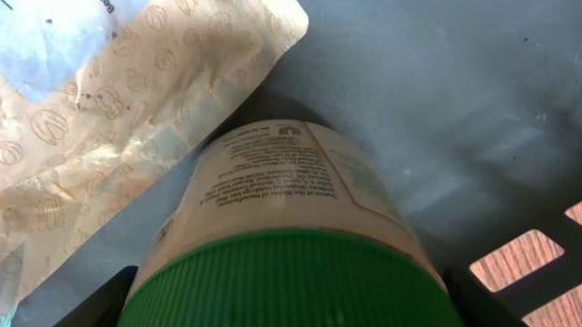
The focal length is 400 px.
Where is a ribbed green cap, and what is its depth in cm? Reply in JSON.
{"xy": [283, 298], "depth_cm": 5.4}
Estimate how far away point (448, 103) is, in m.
0.135
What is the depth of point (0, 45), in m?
0.075
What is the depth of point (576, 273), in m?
0.118
